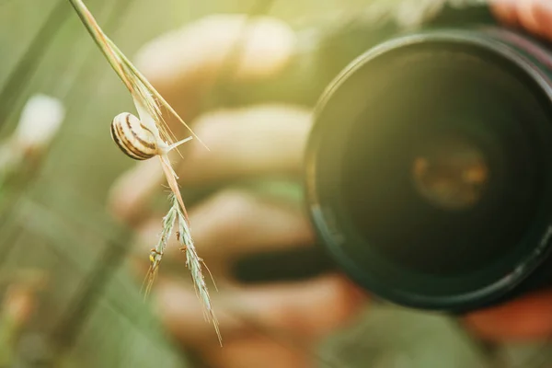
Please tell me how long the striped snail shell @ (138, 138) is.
15 mm
